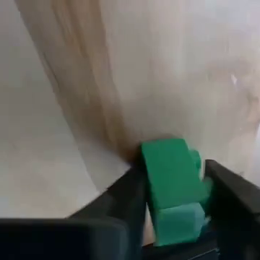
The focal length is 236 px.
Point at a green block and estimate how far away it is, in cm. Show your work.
Pixel: (170, 183)
Endpoints: (171, 138), (186, 242)
Size in pixels = sqrt((186 - 171)^2 + (242 - 138)^2) = 105 px
True size: about 4.3 cm
Depth = focal length * true size / size in pixels = 236 * 4.3 / 105 = 9.7 cm
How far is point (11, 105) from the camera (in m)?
0.078
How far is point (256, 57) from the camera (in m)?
0.098
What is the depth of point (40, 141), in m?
0.091
